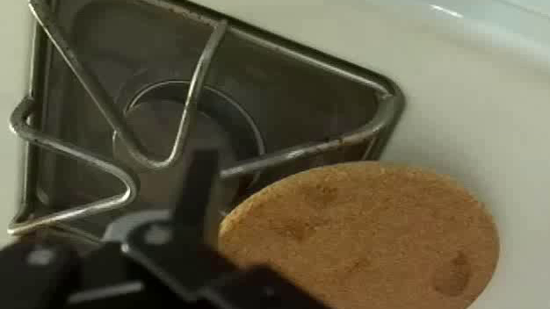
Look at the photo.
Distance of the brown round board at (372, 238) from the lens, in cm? 41.0 cm
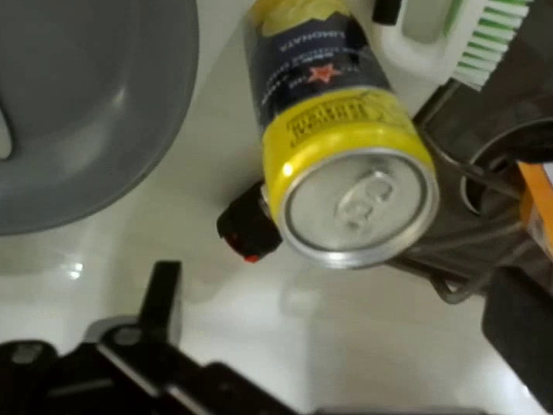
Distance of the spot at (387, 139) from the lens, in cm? 18.4 cm
